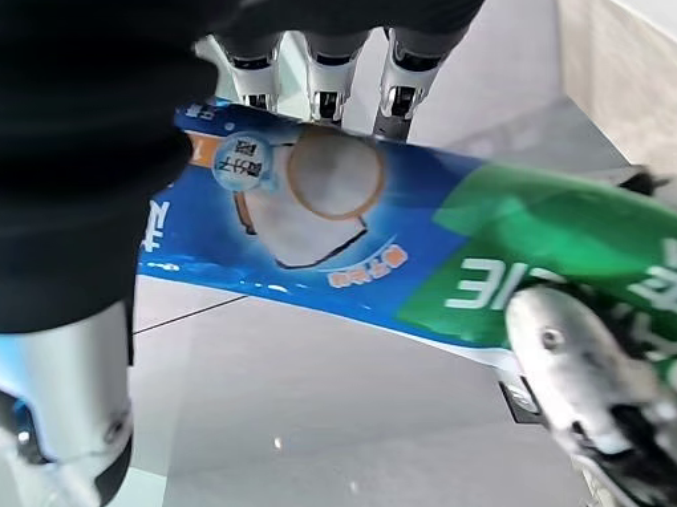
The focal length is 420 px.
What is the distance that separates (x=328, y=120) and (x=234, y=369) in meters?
0.987

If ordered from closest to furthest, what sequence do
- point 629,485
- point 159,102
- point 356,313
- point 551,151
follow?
point 159,102
point 629,485
point 356,313
point 551,151

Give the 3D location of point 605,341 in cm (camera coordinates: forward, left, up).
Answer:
(10.0, -5.8, -1.9)

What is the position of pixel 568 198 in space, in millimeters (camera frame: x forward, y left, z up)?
(113, -56, 14)

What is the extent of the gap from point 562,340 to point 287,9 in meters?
0.092

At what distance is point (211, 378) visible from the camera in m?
1.109

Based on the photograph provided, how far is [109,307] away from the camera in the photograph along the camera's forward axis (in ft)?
0.230

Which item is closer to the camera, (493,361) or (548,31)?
(493,361)

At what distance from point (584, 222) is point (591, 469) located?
0.056 metres

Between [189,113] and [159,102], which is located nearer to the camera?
[159,102]

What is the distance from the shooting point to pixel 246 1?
0.067 m

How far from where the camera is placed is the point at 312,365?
3.455 feet

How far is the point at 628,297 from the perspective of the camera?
0.114 meters

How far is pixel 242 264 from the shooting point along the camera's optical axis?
0.113 m

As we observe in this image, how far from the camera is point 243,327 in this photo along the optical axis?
0.912m

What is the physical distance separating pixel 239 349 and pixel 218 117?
3.079 ft

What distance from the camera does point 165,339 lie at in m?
0.950

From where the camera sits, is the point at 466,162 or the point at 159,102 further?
the point at 466,162

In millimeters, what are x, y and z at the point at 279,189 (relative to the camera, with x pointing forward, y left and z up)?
(111, 16, 17)

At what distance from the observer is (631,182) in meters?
0.152

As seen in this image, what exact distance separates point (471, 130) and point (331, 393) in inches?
31.71

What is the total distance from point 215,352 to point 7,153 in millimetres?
1018

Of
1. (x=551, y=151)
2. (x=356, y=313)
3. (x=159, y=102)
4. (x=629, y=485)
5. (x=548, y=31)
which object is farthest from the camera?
(x=551, y=151)
